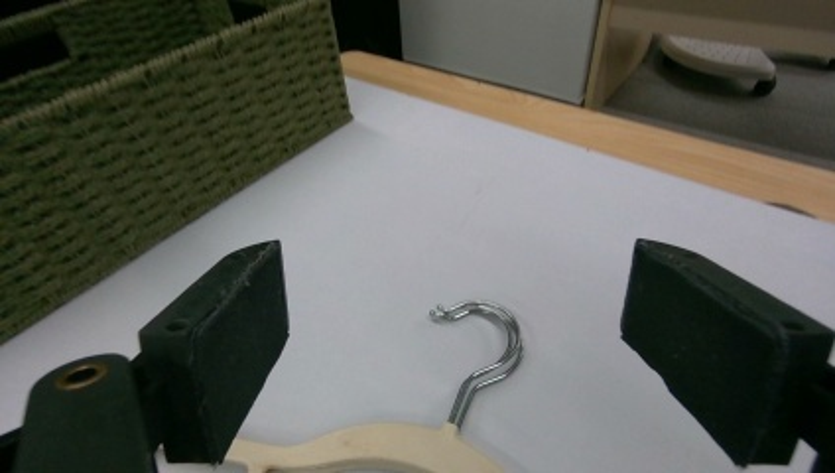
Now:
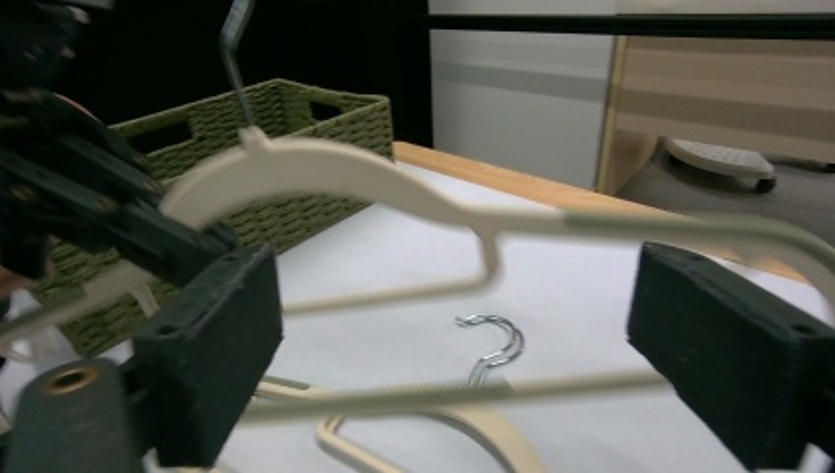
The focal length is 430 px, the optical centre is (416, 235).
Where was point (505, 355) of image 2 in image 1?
[502, 369]
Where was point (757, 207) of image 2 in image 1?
[754, 113]
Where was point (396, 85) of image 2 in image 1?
out of view
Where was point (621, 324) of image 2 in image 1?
hidden
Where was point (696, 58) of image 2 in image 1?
out of view
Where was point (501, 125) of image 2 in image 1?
[479, 26]
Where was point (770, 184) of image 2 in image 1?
[770, 86]
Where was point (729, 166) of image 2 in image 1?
[728, 67]
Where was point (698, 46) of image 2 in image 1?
out of view
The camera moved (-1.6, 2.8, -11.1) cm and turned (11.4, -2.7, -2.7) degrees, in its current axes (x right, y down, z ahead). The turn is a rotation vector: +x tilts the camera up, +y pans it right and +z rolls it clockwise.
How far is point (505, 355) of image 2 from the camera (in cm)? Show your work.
Same point in image 1: (502, 369)
Lens distortion: small
With the camera's turn undone = (502, 369) rotated by (-11.4, 2.7, 2.7) degrees = (523, 478)
Shift in y = 478 − 355 = 123 px
Pixels from centre = 478 − 235 = 243 px
Depth = (focal length × move down − pixels from centre × move ahead) ÷ shift = (430 × 2.8 − 243 × (-11.1)) ÷ 123 = (1204 − (-2697.3)) ÷ 123 = 3901.3 ÷ 123 = 31.7 cm
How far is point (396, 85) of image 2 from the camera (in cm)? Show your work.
Same point in image 1: out of view, so can't triangulate
Depth ≈ 146.9 cm
